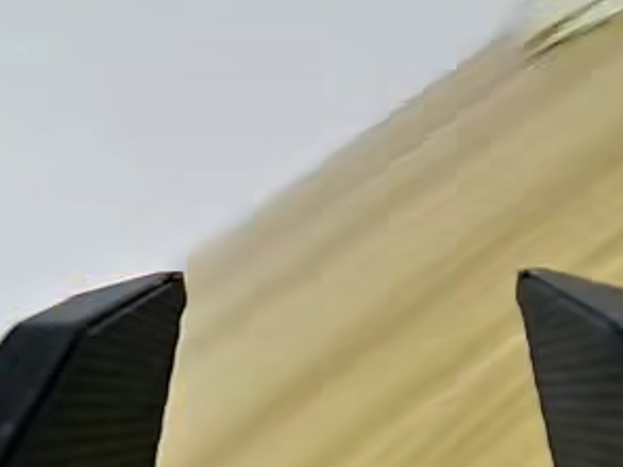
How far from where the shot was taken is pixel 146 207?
0.566 m

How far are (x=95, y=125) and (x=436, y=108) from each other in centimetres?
29.0

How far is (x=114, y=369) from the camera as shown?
0.078 m

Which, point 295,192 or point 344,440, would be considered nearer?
point 344,440

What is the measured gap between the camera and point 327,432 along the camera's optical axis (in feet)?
0.920

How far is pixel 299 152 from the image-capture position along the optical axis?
1.922 feet

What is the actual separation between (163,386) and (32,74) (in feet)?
1.583

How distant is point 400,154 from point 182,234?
0.699 ft

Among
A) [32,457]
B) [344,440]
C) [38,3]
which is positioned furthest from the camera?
[38,3]

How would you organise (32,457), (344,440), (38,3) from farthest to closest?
(38,3), (344,440), (32,457)

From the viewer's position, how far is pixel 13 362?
0.222 ft

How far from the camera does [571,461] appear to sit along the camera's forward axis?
0.278 feet

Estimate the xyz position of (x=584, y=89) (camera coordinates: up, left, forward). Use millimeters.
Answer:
(97, -183, 417)

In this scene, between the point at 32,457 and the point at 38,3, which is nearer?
the point at 32,457

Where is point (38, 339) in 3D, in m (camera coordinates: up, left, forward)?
(-0.011, 0.029, 0.071)

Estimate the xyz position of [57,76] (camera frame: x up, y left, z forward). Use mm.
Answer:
(125, 202, 513)

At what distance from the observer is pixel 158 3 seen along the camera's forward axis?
1.685 feet

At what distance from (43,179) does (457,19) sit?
38.7 cm

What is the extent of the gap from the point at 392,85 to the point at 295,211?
0.150 metres

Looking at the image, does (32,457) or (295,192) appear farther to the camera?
(295,192)

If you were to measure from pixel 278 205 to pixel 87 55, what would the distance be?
0.676 ft

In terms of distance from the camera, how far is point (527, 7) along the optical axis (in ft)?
1.887

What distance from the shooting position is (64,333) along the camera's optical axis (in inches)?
2.80
